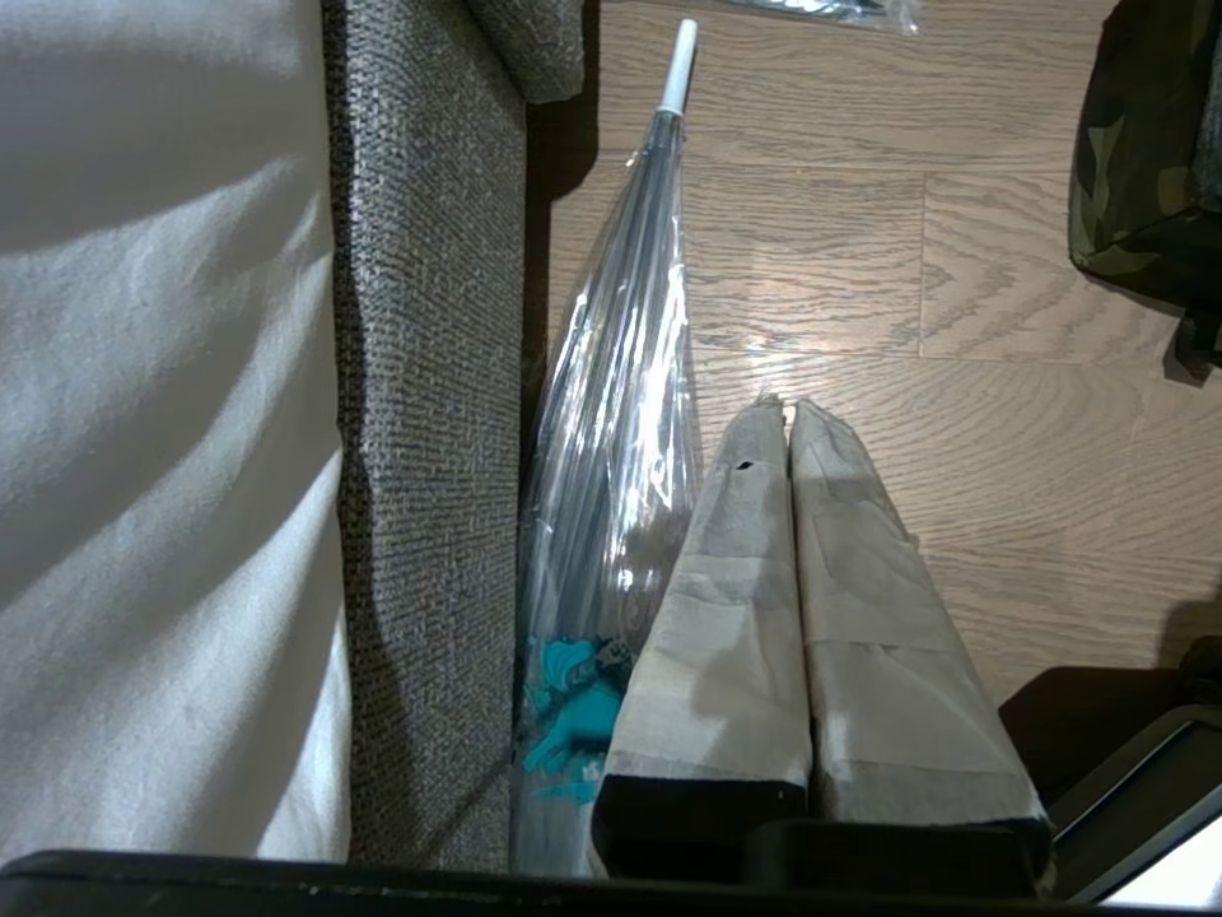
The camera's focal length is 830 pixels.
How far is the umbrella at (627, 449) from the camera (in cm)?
56.2
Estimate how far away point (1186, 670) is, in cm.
57.8
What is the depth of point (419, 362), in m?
0.313
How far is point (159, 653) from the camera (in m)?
0.182
